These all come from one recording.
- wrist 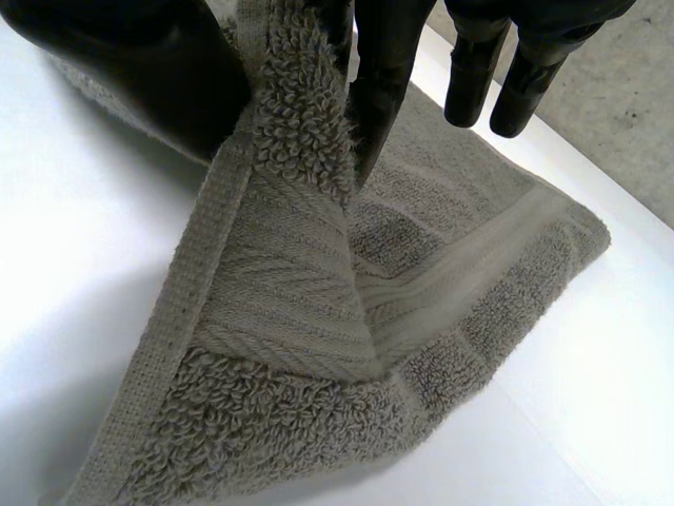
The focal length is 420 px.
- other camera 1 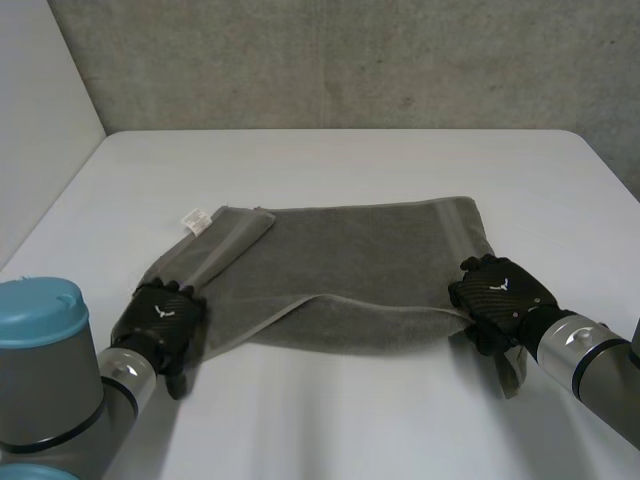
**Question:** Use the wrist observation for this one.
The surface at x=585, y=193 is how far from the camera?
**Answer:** 482 mm

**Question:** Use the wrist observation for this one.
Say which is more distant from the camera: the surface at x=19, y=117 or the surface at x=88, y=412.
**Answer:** the surface at x=19, y=117

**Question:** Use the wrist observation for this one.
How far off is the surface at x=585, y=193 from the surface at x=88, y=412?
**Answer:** 528 mm

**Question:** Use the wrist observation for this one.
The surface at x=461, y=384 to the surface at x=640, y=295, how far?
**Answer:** 279 mm

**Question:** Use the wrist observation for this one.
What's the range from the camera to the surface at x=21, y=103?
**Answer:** 176 mm

